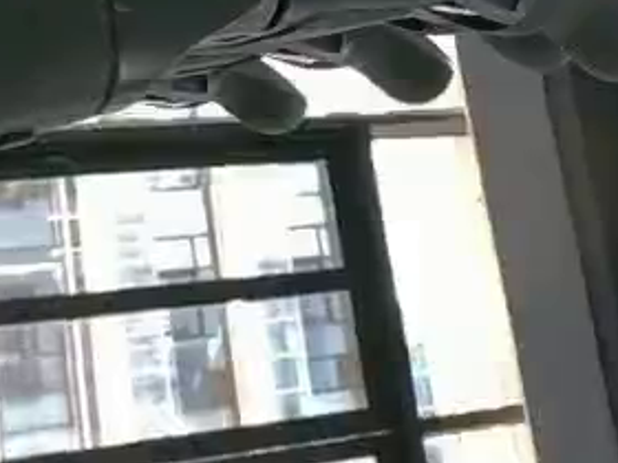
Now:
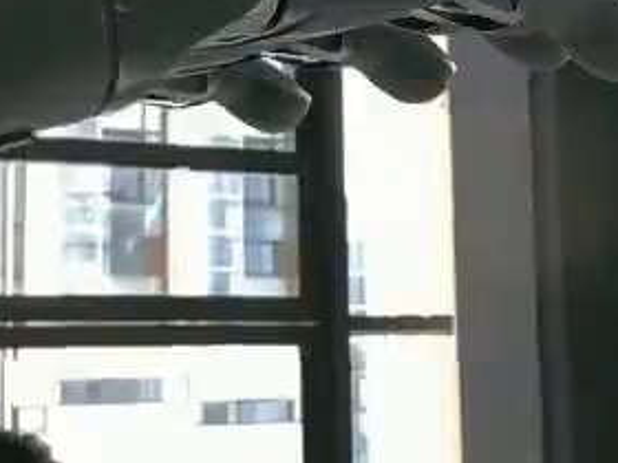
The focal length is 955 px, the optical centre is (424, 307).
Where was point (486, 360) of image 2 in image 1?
[561, 444]
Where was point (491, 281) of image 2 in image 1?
[553, 364]
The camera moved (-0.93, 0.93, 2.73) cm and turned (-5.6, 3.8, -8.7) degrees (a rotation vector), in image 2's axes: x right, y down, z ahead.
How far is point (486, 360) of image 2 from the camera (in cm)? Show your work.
Same point in image 1: (561, 444)
Lens distortion: small
With the camera's turn undone = (561, 444) rotated by (5.6, -3.8, 8.7) degrees = (481, 363)
Shift in x = 481 - 486 = -5 px, too small to triangulate
Depth by eye ≈ 270.1 cm
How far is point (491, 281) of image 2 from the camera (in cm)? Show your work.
Same point in image 1: (553, 364)
Lens distortion: small
With the camera's turn undone = (553, 364) rotated by (5.6, -3.8, 8.7) degrees = (486, 285)
Shift in x = 486 - 491 = -5 px, too small to triangulate
Depth by eye ≈ 271.1 cm
